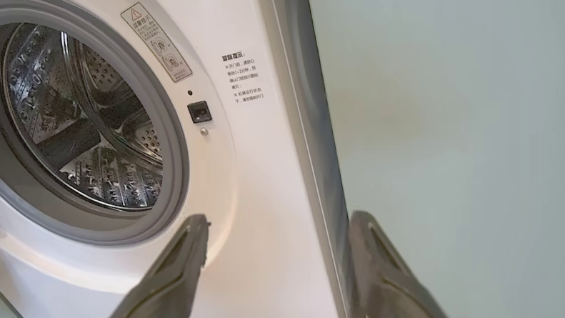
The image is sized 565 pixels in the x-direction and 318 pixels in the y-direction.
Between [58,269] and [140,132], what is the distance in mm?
303

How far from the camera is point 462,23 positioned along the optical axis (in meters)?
0.295

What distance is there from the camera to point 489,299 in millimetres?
439

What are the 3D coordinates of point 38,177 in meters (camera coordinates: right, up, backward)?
(-0.383, -0.029, -0.536)

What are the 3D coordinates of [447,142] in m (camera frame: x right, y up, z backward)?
(0.162, 0.016, -0.346)

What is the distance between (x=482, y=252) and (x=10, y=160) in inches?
25.63

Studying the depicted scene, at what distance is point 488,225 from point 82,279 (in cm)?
58.2

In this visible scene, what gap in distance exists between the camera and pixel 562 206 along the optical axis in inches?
14.37

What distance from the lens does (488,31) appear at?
0.295 metres

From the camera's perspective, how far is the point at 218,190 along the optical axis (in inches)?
16.83

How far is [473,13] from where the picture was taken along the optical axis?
0.291m

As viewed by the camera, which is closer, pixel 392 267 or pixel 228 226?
pixel 392 267

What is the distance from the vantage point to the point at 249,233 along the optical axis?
0.432 metres

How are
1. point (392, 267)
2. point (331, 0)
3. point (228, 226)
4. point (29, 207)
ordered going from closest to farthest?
1. point (392, 267)
2. point (331, 0)
3. point (228, 226)
4. point (29, 207)

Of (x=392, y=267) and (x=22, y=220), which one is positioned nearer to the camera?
(x=392, y=267)

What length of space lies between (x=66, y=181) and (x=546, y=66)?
66.0cm

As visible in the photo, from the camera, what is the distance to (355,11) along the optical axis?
0.300 m

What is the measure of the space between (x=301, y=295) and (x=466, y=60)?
0.346m

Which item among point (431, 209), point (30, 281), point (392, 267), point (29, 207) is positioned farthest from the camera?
point (30, 281)

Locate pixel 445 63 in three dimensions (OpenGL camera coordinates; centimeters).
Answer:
(14.4, 8.4, -31.2)

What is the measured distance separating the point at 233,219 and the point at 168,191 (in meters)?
0.092

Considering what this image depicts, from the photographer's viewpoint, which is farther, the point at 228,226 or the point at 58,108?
the point at 58,108

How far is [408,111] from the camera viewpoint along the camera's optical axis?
0.336 metres
